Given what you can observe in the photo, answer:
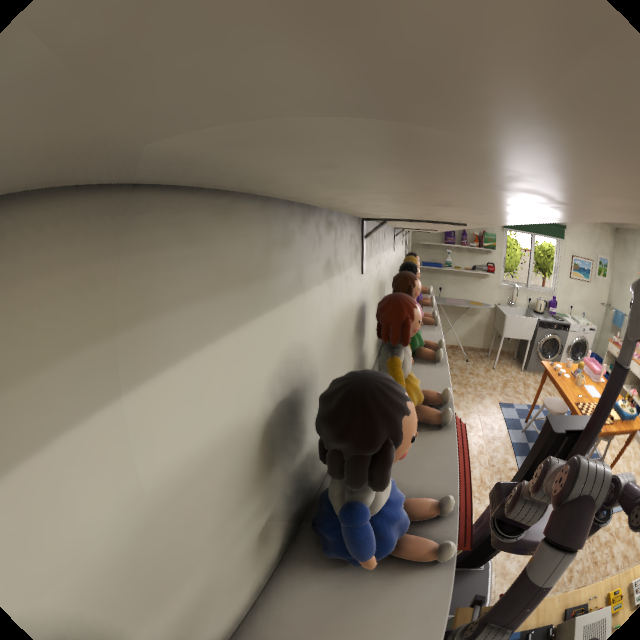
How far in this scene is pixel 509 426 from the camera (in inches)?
81.64

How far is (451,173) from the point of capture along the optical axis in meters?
0.07

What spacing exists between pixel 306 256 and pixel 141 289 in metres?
0.15

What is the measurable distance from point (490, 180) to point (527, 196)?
32 millimetres

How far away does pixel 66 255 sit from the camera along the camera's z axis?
0.162ft

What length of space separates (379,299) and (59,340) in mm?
657

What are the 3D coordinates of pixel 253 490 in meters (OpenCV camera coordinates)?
(-0.050, 0.129, 0.162)

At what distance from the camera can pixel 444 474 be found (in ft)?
1.06

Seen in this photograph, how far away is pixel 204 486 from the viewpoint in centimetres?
11.4

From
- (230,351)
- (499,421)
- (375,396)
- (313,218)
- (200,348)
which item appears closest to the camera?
(200,348)

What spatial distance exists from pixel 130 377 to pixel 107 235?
0.05 meters

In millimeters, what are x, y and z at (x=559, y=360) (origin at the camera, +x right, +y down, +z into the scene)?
(3663, 619, 2724)

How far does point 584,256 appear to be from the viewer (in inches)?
99.75

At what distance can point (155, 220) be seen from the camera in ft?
0.26

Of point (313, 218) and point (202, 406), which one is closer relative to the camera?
point (202, 406)

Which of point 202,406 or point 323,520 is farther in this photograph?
point 323,520

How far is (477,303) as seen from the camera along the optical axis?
3.35m

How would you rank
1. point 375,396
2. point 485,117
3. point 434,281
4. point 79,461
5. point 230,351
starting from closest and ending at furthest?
point 485,117
point 79,461
point 230,351
point 375,396
point 434,281

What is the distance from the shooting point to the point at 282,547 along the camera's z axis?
8.64 inches

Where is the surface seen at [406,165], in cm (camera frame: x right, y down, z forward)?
(2.9, -5.2, 7.3)

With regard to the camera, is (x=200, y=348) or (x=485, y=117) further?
(x=200, y=348)

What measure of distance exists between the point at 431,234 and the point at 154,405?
160.34 inches

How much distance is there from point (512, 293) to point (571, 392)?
2300mm
